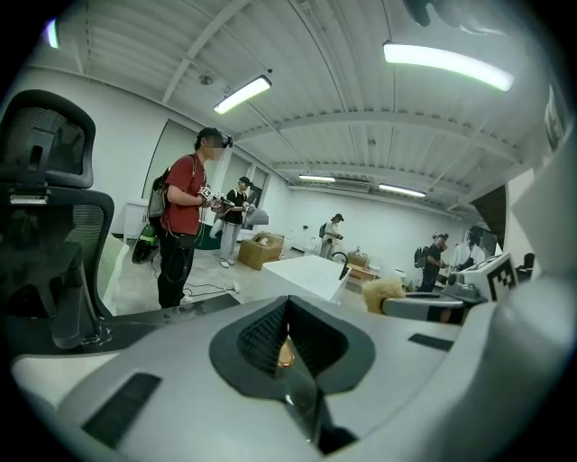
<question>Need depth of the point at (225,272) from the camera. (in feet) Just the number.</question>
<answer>6.7</answer>
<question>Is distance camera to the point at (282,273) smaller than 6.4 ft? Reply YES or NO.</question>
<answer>YES</answer>
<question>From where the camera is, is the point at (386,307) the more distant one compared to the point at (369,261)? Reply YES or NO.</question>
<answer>NO</answer>
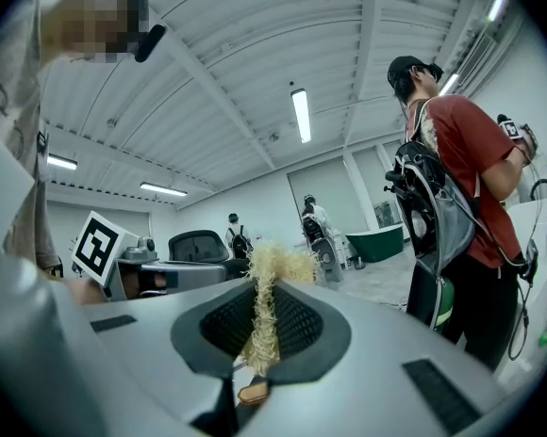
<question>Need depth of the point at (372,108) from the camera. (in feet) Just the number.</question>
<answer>6.7</answer>
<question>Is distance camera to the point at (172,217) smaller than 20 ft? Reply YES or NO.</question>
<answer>YES</answer>
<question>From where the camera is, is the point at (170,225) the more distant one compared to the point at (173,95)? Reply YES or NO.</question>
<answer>YES</answer>
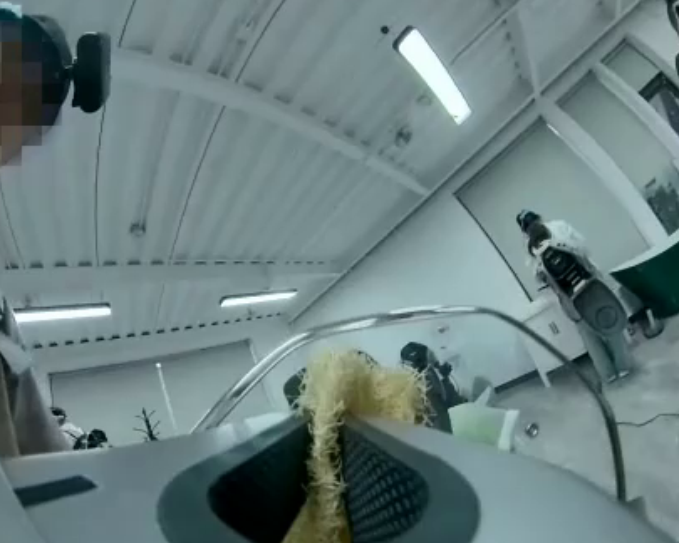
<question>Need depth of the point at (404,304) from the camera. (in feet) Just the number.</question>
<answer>12.1</answer>
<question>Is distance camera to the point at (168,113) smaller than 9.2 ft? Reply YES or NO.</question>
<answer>YES</answer>
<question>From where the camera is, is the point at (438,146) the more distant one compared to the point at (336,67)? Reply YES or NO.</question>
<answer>YES</answer>
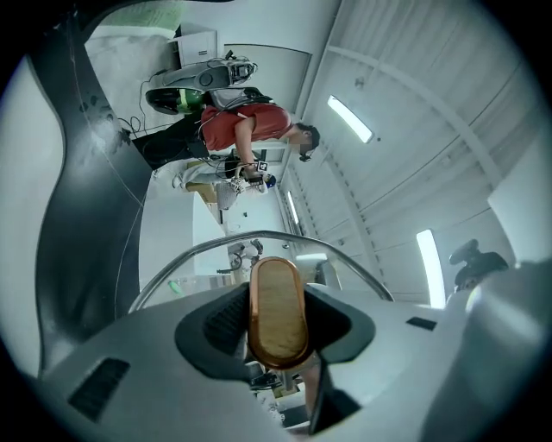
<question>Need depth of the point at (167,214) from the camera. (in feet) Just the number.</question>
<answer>3.0</answer>
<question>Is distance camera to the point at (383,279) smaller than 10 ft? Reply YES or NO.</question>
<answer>YES</answer>
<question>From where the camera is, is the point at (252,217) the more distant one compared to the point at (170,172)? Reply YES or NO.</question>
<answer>YES</answer>
